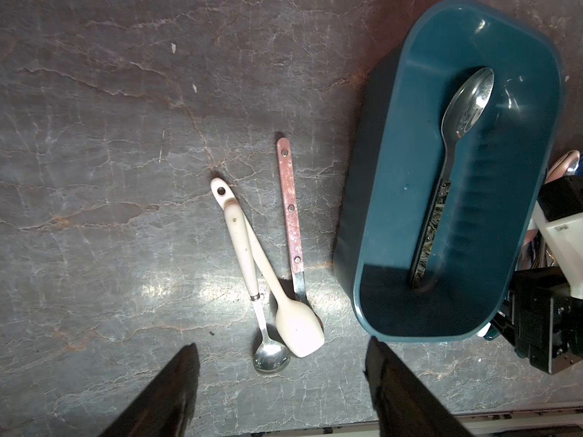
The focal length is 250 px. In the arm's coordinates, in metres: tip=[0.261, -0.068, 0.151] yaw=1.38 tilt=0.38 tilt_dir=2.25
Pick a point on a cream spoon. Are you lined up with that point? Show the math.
Cream spoon: pixel (298, 327)
Going straight down, the gripper lands at: (248, 253)
Gap right in the image ~ 0.043 m
Gap up in the image ~ -0.067 m
Image right, in the arm's axes = (cos(yaw), sin(yaw)) = (cos(1.38), sin(1.38)) = (0.190, 0.982)
Image up, in the arm's axes = (-sin(yaw), cos(yaw)) = (-0.982, 0.190)
Move = gap right * image right + gap up * image up = 0.043 * (0.190, 0.982) + (-0.067) * (-0.982, 0.190) = (0.074, 0.029) m
Target = tip + move = (0.261, -0.068) + (0.074, 0.029) = (0.335, -0.039) m
Length of the move = sqrt(0.074**2 + 0.029**2) = 0.079 m
Lined up (within 0.02 m)? 0.079 >= 0.02, so no
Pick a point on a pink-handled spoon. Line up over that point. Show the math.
Pink-handled spoon: pixel (289, 204)
Going straight down, the gripper lands at: (248, 253)
Gap right in the image ~ 0.038 m
Gap up in the image ~ 0.038 m
Image right, in the arm's axes = (cos(yaw), sin(yaw)) = (cos(1.38), sin(1.38)) = (0.190, 0.982)
Image up, in the arm's axes = (-sin(yaw), cos(yaw)) = (-0.982, 0.190)
Move = gap right * image right + gap up * image up = 0.038 * (0.190, 0.982) + 0.038 * (-0.982, 0.190) = (-0.030, 0.045) m
Target = tip + move = (0.261, -0.068) + (-0.030, 0.045) = (0.231, -0.023) m
Length of the move = sqrt((-0.030)**2 + 0.045**2) = 0.054 m
Lined up before moving (within 0.02 m)? 0.054 >= 0.02, so no
